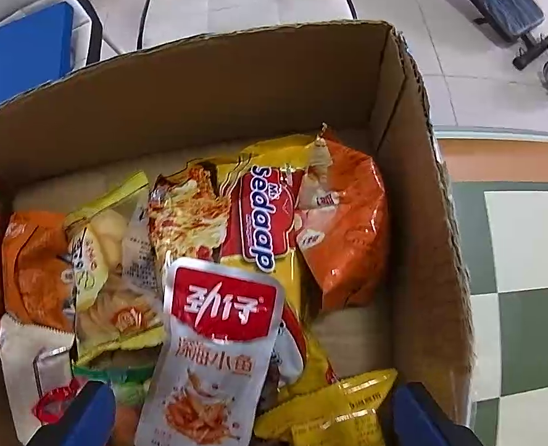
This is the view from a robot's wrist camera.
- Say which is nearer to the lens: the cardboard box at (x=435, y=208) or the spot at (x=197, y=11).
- The cardboard box at (x=435, y=208) is closest.
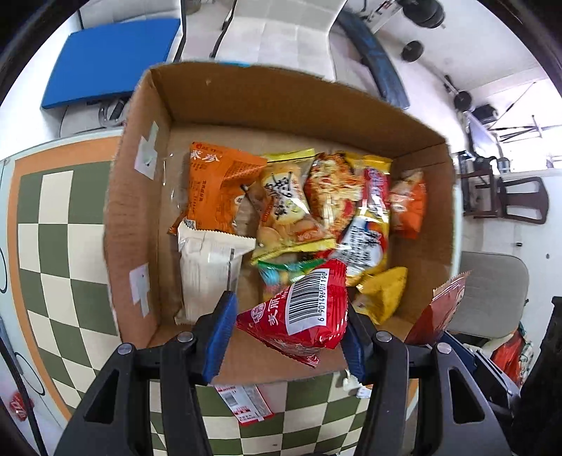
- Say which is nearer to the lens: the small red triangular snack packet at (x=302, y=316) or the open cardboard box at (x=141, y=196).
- The small red triangular snack packet is closest.
